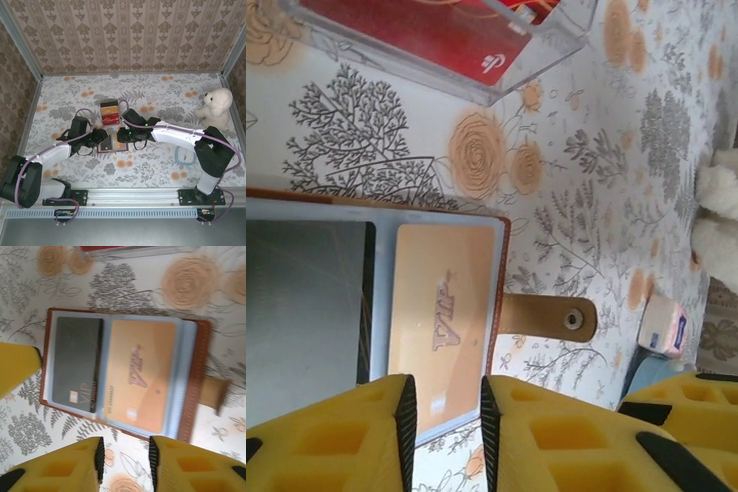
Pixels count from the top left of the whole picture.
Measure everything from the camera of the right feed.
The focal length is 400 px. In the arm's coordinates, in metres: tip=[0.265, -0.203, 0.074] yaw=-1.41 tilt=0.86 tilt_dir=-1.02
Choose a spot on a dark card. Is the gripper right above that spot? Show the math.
Dark card: pixel (279, 297)
Where the gripper would land: (332, 338)
Gap right in the image ≈ -0.016 m
Gap up in the image ≈ 0.017 m
Image right, in the arm's axes = (cos(yaw), sin(yaw)) = (cos(-1.41), sin(-1.41)) = (0.160, -0.987)
Image up, in the arm's axes = (-sin(yaw), cos(yaw)) = (0.987, 0.160)
Move = gap right × image right + gap up × image up = -0.016 × (0.160, -0.987) + 0.017 × (0.987, 0.160) = (0.014, 0.019) m
Target = tip + move = (0.265, -0.203) + (0.014, 0.019) = (0.279, -0.184) m
Distance to move = √(0.014² + 0.019²) = 0.024 m
Lined up (within 0.02 m)? 0.024 ≥ 0.02, so no
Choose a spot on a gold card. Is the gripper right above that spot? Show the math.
Gold card: pixel (443, 307)
Where the gripper would land: (332, 338)
Gap right in the image ≈ 0.051 m
Gap up in the image ≈ -0.002 m
Image right, in the arm's axes = (cos(yaw), sin(yaw)) = (cos(-1.41), sin(-1.41)) = (0.160, -0.987)
Image up, in the arm's axes = (-sin(yaw), cos(yaw)) = (0.987, 0.160)
Move = gap right × image right + gap up × image up = 0.051 × (0.160, -0.987) + (-0.002) × (0.987, 0.160) = (0.006, -0.051) m
Target = tip + move = (0.265, -0.203) + (0.006, -0.051) = (0.271, -0.254) m
Distance to move = √(0.006² + (-0.051)²) = 0.051 m
Lined up (within 0.02 m)? 0.051 ≥ 0.02, so no
